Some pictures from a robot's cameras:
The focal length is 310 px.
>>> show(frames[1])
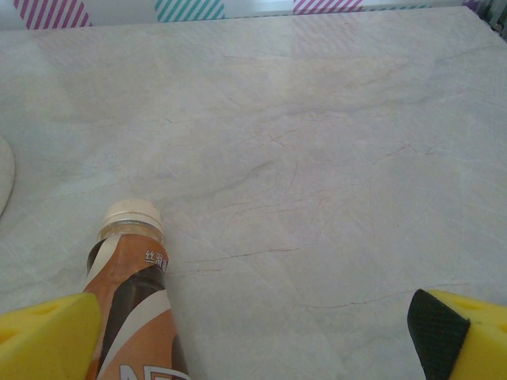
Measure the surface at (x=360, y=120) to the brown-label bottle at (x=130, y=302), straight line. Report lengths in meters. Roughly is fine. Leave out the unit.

0.21

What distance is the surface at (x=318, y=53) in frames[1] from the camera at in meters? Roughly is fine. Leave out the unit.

0.31

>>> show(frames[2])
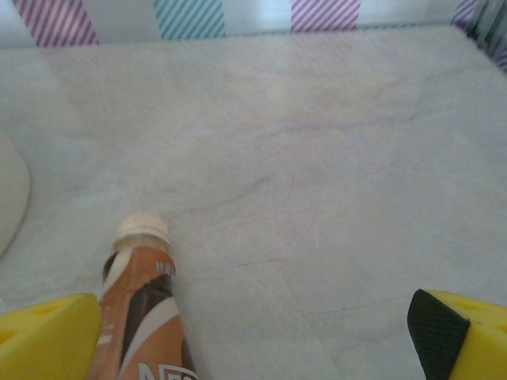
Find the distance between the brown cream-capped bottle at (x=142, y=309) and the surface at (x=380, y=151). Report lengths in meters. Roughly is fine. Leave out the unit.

0.21

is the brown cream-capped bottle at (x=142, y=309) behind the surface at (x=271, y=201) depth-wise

No.

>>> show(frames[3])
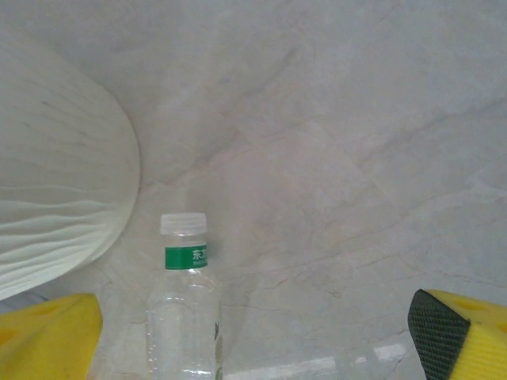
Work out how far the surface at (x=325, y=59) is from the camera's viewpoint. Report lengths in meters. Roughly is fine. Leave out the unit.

0.29

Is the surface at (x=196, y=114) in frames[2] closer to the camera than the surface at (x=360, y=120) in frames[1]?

No.

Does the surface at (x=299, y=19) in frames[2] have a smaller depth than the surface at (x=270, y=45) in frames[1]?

No.

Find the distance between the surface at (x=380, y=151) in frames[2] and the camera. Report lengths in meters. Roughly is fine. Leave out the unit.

0.25

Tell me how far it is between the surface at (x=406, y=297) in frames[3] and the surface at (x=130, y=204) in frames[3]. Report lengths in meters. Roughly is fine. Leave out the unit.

0.27

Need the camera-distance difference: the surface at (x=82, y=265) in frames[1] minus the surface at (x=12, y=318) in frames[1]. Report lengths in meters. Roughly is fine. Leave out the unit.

0.10

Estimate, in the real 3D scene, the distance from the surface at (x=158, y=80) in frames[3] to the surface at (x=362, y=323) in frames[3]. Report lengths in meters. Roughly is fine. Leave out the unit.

0.31

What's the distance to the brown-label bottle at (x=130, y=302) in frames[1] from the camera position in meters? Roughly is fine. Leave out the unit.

0.12

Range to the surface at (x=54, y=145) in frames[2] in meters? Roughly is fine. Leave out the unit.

0.27

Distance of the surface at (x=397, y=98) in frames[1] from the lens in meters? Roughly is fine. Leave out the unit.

0.26

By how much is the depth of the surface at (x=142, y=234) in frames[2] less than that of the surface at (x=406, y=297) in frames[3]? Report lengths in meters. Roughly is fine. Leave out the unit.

0.10

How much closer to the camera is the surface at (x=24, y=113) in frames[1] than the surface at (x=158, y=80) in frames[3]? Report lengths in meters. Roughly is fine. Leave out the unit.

0.05

